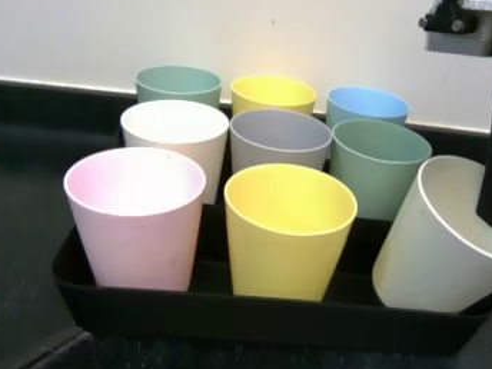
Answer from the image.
Scanning upward from the bottom edge of the image, which of the pink cup at [135, 186] or the white cup at [449, 258] do you hit first?
The white cup.
Turning the picture a quarter turn counterclockwise, is the white cup at [449, 258] then below or above the pink cup at [135, 186]?
Above.
The gripper is over the pink cup at [135, 186] and must go to the white cup at [449, 258]. Which way across the image should it move, left or right?
Right.
